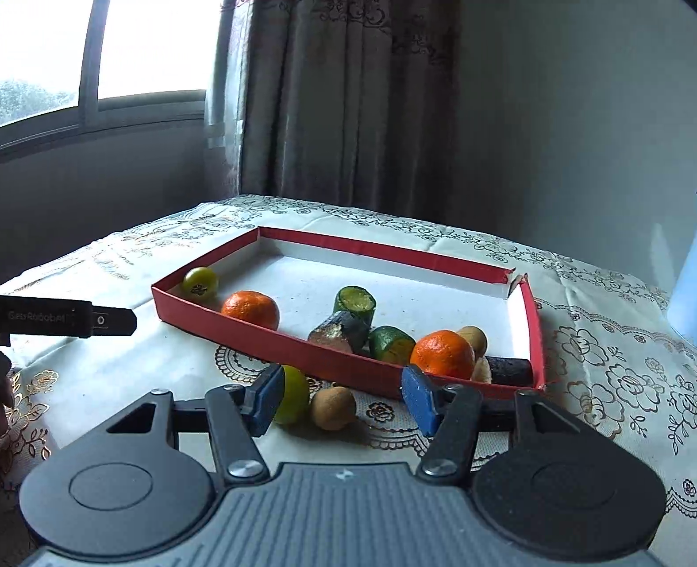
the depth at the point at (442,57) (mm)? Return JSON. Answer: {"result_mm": 1046}
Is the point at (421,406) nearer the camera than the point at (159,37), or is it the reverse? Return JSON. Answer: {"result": "point at (421,406)"}
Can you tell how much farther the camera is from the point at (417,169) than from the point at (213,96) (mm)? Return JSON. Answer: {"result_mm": 457}
